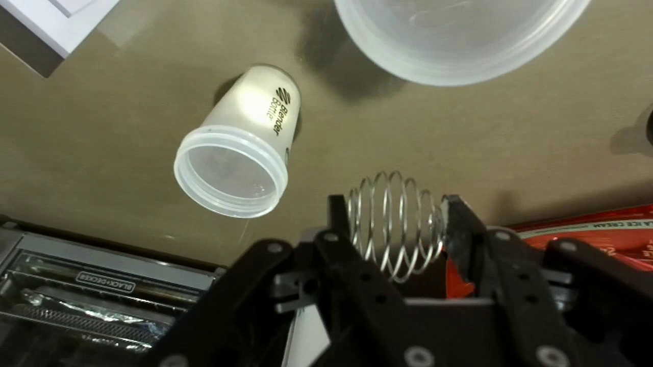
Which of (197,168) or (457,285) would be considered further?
(457,285)

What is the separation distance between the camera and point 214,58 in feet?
1.232

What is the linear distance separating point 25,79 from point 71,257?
325mm

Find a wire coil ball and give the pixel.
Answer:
(390, 225)

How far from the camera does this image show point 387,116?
0.394m

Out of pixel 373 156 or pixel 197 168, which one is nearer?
pixel 197 168

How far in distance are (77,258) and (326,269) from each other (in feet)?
2.234

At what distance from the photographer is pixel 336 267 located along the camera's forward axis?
10.2cm

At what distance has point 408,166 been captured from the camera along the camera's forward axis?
44.0cm

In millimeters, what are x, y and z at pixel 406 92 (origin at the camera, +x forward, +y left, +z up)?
(369, -76, 91)

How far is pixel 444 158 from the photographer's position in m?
0.423

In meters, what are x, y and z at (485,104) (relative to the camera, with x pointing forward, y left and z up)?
(0.366, -0.153, 0.078)

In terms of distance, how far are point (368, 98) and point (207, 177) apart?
17.6cm

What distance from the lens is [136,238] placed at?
2.145ft

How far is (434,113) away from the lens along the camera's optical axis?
1.255 feet

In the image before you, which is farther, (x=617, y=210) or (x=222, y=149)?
(x=617, y=210)

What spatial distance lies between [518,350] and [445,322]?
0.063ft

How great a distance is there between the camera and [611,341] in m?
0.106
